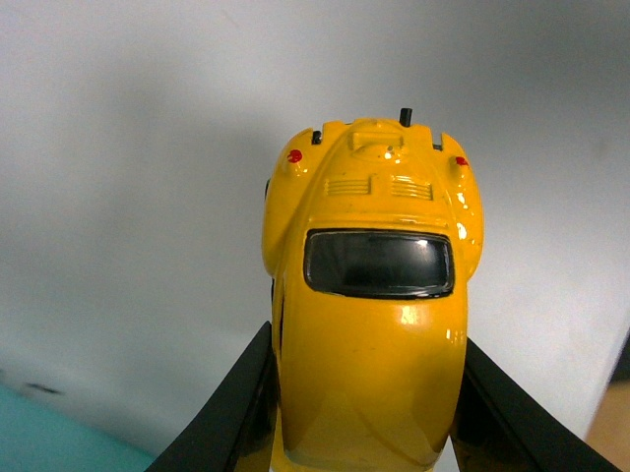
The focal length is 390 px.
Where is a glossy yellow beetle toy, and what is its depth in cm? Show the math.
Pixel: (370, 324)
Edge pixels: (272, 295), (468, 295)
Size in the image = 468 - 272 = 196 px
True size ≈ 3.7 cm
Depth = focal length * true size / size in the image = 390 * 3.7 / 196 = 7.4 cm
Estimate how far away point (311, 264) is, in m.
0.07
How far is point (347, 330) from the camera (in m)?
0.07
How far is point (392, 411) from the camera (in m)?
0.07
